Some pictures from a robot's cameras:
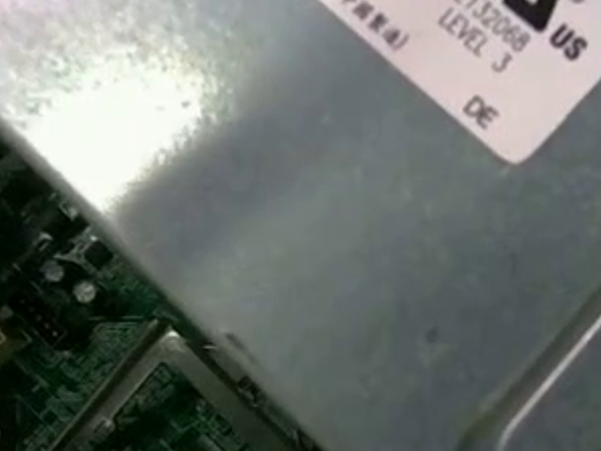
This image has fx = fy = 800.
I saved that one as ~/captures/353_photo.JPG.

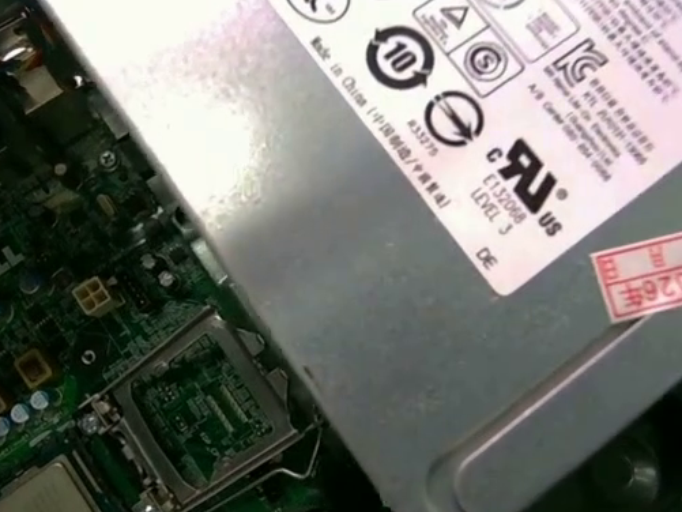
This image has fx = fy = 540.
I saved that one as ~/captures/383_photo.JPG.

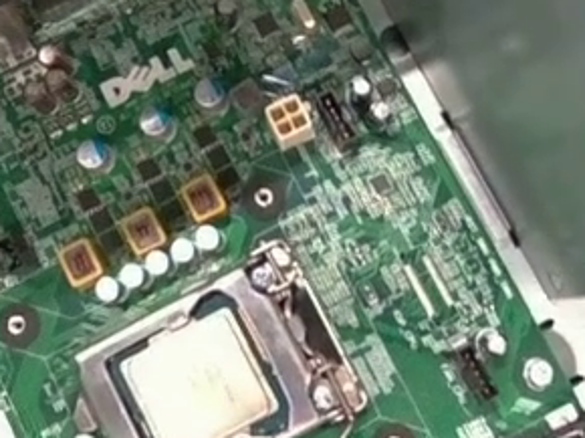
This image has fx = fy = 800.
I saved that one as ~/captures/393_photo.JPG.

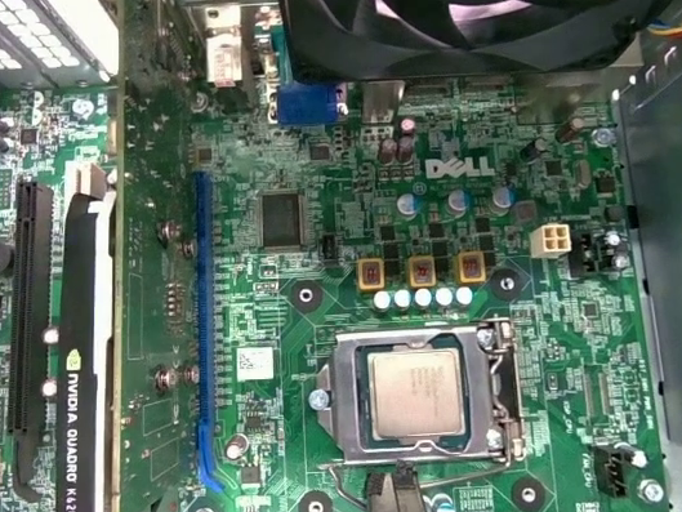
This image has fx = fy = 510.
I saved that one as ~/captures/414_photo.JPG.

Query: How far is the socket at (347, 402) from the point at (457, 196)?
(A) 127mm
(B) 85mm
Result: B
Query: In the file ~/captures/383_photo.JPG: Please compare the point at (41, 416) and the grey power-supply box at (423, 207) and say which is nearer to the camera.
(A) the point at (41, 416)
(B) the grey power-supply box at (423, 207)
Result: B
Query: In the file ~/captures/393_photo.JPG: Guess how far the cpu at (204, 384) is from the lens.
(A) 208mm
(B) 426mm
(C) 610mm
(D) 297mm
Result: A
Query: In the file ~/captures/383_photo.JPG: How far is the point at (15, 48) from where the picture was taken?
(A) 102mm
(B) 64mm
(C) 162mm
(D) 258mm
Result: C
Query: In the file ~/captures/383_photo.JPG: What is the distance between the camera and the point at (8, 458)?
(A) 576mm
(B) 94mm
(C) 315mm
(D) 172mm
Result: D
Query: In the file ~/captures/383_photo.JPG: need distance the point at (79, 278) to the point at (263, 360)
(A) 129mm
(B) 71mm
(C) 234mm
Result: B
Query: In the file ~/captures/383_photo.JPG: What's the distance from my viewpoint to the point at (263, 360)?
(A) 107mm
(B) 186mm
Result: B
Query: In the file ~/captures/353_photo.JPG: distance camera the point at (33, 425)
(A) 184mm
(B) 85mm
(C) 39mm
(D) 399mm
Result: A
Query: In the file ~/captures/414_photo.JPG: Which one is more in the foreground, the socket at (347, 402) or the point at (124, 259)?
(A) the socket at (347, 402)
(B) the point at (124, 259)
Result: B
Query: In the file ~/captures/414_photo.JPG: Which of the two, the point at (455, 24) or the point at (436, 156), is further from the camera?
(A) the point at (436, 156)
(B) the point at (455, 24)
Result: A
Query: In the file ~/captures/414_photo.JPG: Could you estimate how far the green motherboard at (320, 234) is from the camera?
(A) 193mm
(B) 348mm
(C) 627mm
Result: A
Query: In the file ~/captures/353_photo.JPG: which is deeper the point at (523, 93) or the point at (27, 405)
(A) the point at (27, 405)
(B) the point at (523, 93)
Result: A
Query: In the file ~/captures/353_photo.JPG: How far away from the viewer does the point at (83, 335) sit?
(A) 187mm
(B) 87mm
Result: A
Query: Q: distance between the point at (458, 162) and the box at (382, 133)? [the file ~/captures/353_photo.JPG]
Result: 5mm
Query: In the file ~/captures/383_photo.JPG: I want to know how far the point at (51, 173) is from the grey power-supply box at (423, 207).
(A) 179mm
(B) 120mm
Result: A
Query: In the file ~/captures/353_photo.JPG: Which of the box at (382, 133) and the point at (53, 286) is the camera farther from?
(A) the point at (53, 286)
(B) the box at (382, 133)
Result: A
